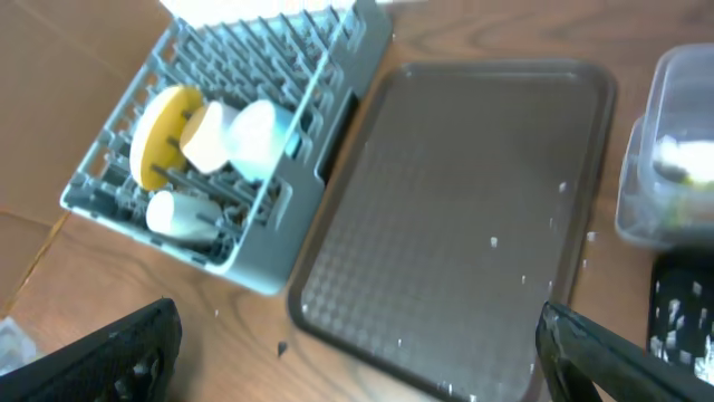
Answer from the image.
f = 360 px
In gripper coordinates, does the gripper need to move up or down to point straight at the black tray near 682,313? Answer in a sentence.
You'd move down.

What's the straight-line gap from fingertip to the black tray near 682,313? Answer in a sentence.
The black tray near 682,313 is 0.346 m away.

